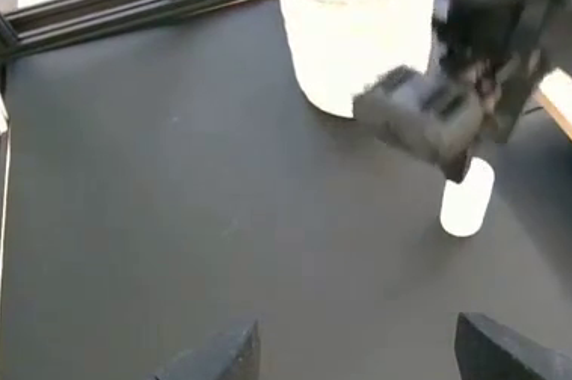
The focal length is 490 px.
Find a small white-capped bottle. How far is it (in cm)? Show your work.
Position in the image: (458, 210)
Opposite edges: (443, 190), (488, 203)
Span in pixels = sqrt((488 - 443)**2 + (203 - 190)**2) = 47 px
True span ~ 3.6 cm
Distance from the camera = focal length * true span / span in pixels = 490 * 3.6 / 47 = 37.5 cm
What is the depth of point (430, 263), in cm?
38.7
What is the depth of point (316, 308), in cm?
38.0
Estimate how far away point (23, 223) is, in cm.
45.0
